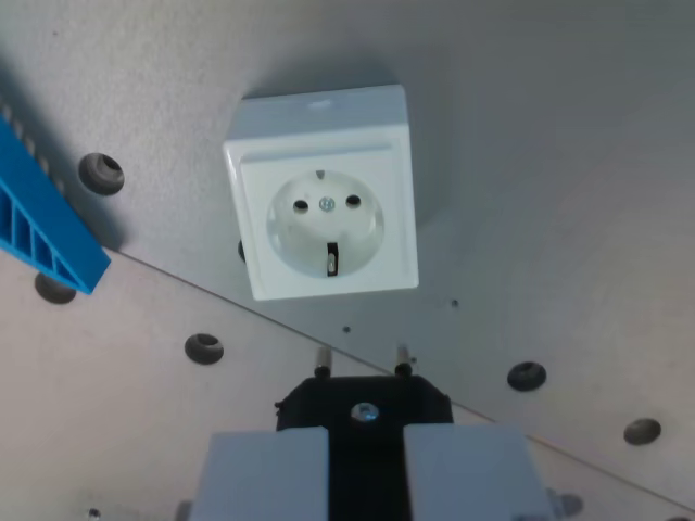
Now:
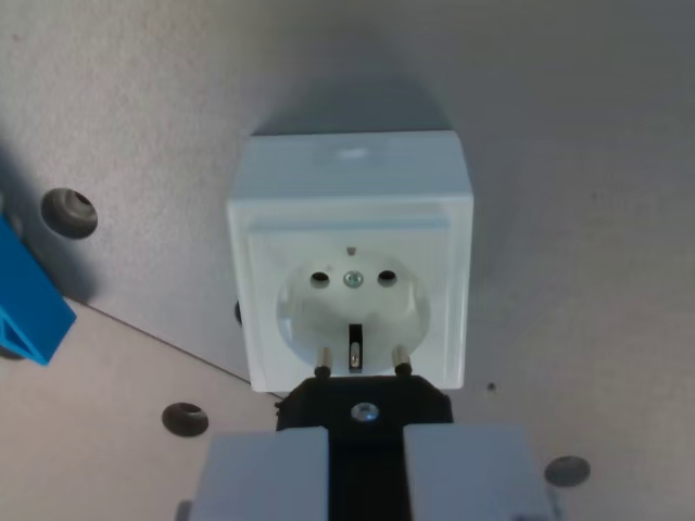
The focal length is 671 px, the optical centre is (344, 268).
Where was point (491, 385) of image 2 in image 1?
[454, 302]
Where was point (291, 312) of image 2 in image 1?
[278, 229]
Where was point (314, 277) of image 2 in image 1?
[296, 205]
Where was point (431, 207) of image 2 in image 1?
[377, 136]
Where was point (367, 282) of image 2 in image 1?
[338, 206]
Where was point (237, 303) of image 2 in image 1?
[239, 239]
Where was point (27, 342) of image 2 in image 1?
[74, 274]
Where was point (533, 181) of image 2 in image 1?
[469, 123]
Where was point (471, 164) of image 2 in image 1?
[418, 112]
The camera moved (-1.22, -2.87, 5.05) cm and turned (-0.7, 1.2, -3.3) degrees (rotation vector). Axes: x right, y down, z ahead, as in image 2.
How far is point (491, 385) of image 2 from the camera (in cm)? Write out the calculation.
In image 1: (454, 302)
Lens distortion: small
Corrected for the turn = (454, 302) rotated by (0.7, -1.2, 3.3) degrees = (438, 300)
Shift in y = 300 - 385 = -85 px
Pixels from centre = 300 - 268 = 32 px
Depth = (focal length * move down - pixels from centre * move ahead) / shift = (671 * (-2.87) - 32 * 5.05) / (-85) = (-1925.77 - 161.6) / (-85) = -2087.37 / (-85) = 24.6 cm
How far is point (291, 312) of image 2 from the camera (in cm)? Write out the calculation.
In image 1: (278, 229)
Lens distortion: small
Corrected for the turn = (278, 229) rotated by (0.7, -1.2, 3.3) degrees = (266, 217)
Shift in y = 217 - 312 = -95 px
Pixels from centre = 217 - 268 = -51 px
Depth = (focal length * move down - pixels from centre * move ahead) / shift = (671 * (-2.87) - (-51) * 5.05) / (-95) = (-1925.77 - (-257.55)) / (-95) = -1668.22 / (-95) = 17.6 cm
